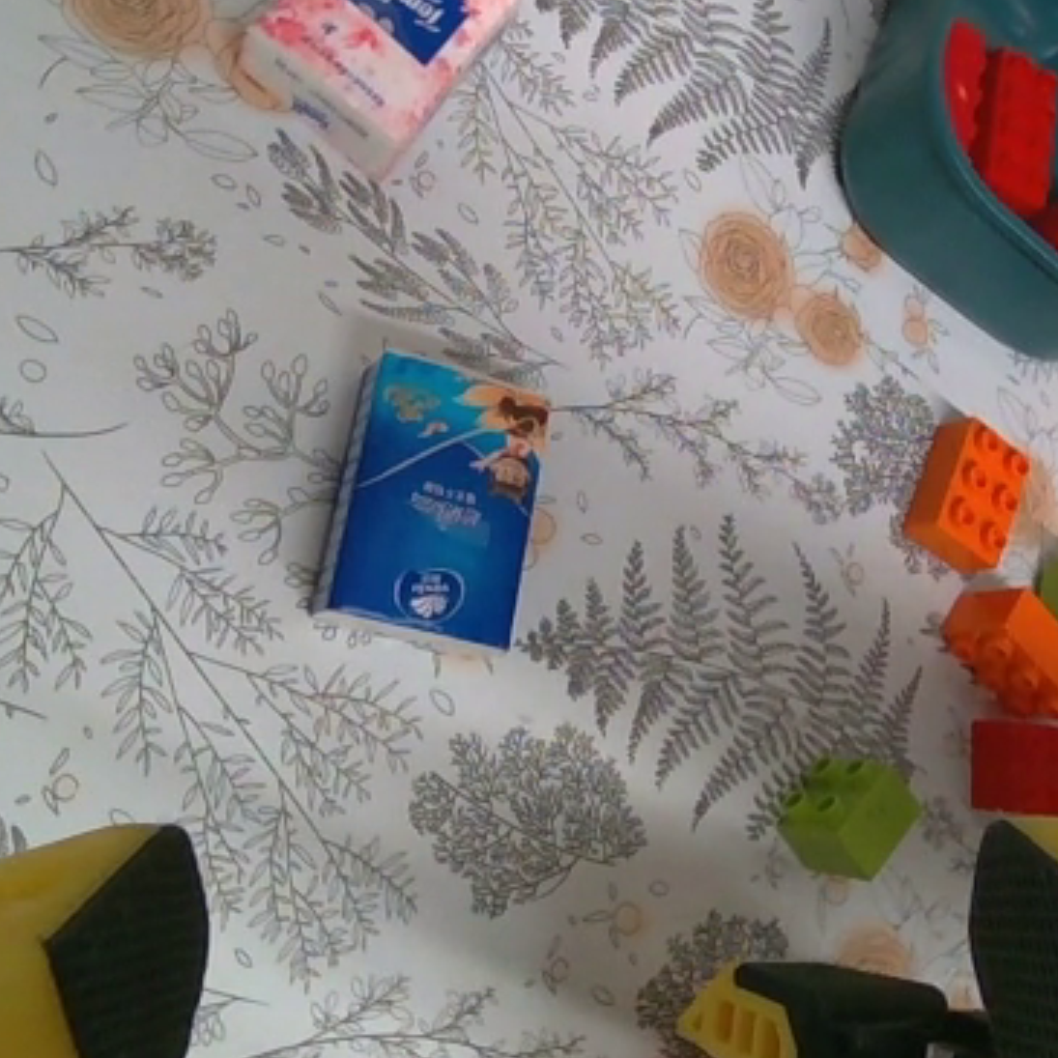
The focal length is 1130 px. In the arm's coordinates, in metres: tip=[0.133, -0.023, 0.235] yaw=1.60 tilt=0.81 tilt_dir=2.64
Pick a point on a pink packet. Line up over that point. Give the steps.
Pink packet: at (384, 18)
Going straight down, the gripper lands at: (170, 767)
Error right in the image ≈ 0.040 m
Error up in the image ≈ 0.210 m
Image right, in the arm's axes = (cos(yaw), sin(yaw)) = (cos(1.60), sin(1.60)) = (-0.029, 1.000)
Image up, in the arm's axes = (-sin(yaw), cos(yaw)) = (-1.000, -0.029)
Move = error right * image right + error up * image up = 0.040 * (-0.029, 1.000) + 0.210 * (-1.000, -0.029) = (-0.211, 0.034) m
New position = tip + move = (0.133, -0.023) + (-0.211, 0.034) = (-0.078, 0.011) m
Distance to move = sqrt((-0.211)^2 + 0.034^2) = 0.214 m
Lined up already (within 0.02 m)? 0.214 >= 0.02, so no
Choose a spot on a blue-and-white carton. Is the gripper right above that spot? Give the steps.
Blue-and-white carton: at (439, 505)
Going straight down, the gripper lands at: (170, 767)
Error right in the image ≈ 0.061 m
Error up in the image ≈ 0.068 m
Image right, in the arm's axes = (cos(yaw), sin(yaw)) = (cos(1.60), sin(1.60)) = (-0.029, 1.000)
Image up, in the arm's axes = (-sin(yaw), cos(yaw)) = (-1.000, -0.029)
Move = error right * image right + error up * image up = 0.061 * (-0.029, 1.000) + 0.068 * (-1.000, -0.029) = (-0.070, 0.059) m
New position = tip + move = (0.133, -0.023) + (-0.070, 0.059) = (0.063, 0.036) m
Distance to move = sqrt((-0.070)^2 + 0.059^2) = 0.092 m
Lined up (within 0.02 m)? 0.092 >= 0.02, so no
